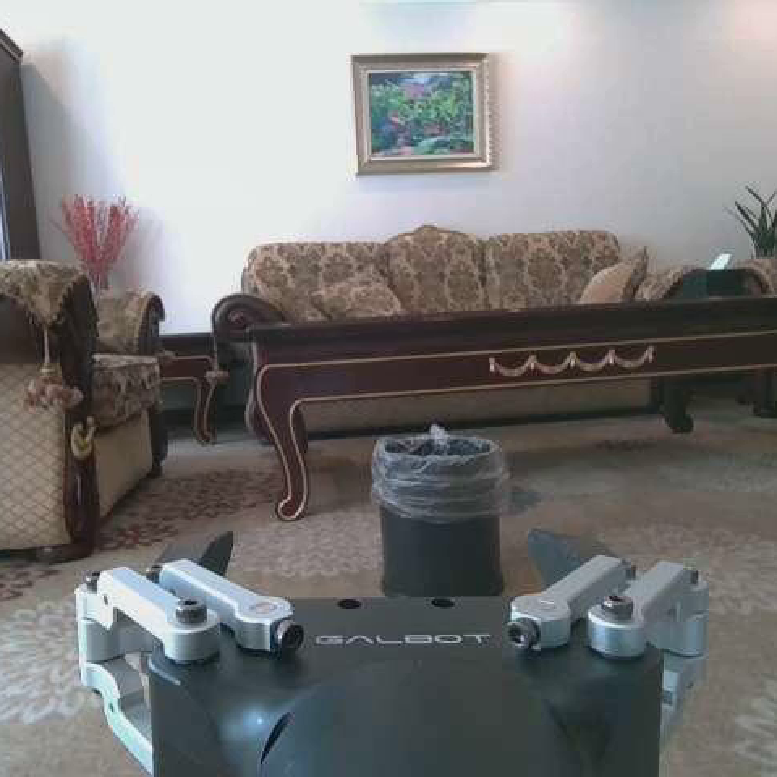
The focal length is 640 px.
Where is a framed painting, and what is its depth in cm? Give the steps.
Location: (421, 114)
Edges: (354, 115), (490, 110)
Span in pixels = sqrt((490 - 354)^2 + (115 - 110)^2) = 136 px
Real span ≈ 77.8 cm
Distance from the camera = focal length * real span / span in pixels = 640 * 77.8 / 136 = 366.1 cm
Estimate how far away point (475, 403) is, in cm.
278.0
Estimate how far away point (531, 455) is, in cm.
221.1
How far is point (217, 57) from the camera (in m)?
3.473
